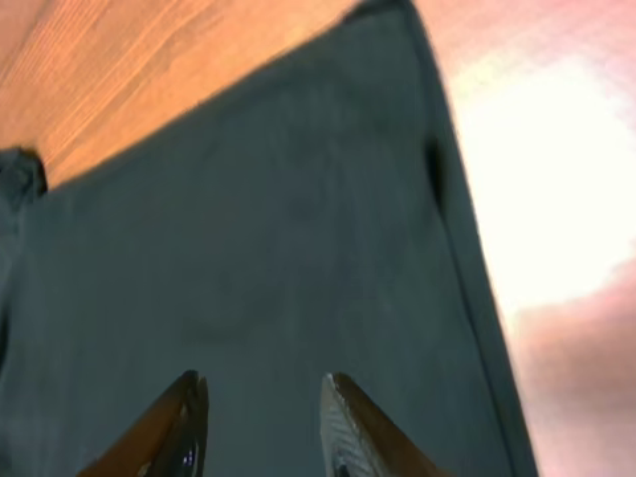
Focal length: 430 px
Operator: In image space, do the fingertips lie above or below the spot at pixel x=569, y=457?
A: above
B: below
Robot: A
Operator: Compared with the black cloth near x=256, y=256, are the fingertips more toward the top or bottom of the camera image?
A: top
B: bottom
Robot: B
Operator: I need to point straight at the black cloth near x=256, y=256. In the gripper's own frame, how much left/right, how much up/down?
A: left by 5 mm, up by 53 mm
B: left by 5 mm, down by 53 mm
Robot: B
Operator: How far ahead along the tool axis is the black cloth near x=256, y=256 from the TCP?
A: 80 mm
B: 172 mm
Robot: B
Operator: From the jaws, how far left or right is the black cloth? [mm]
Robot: Left by 5 mm.
